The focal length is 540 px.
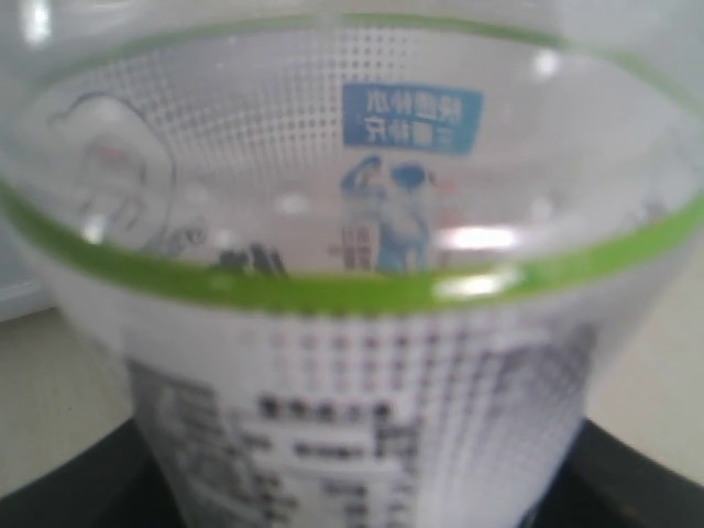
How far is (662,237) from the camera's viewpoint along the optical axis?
0.295 m

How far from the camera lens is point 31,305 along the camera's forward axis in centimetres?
19.1

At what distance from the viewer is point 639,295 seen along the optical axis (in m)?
0.265

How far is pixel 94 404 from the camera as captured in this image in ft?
0.574

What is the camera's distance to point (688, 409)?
0.226 metres

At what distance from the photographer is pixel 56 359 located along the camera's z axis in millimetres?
182

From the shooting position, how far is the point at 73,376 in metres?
0.179

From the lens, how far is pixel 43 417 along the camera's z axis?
0.555ft

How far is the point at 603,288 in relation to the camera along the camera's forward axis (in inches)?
10.49
